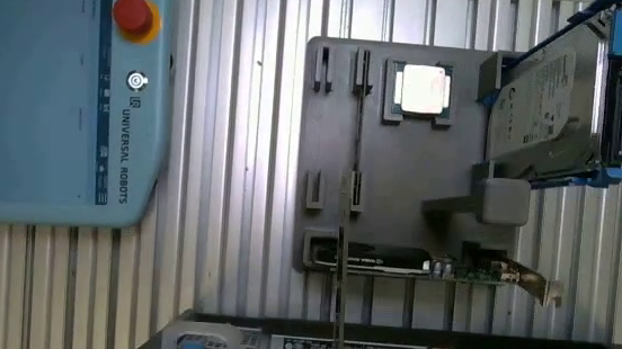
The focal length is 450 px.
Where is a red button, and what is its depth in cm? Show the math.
Pixel: (131, 11)
Opposite edges: (113, 15), (152, 15)
Apparent size = 152 − 113 = 39 px
Actual size ≈ 3.0 cm
Depth = focal length × actual size / apparent size = 450 × 3.0 / 39 = 34.6 cm
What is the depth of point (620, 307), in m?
0.429
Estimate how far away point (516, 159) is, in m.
0.354
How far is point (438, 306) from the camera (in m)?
0.423
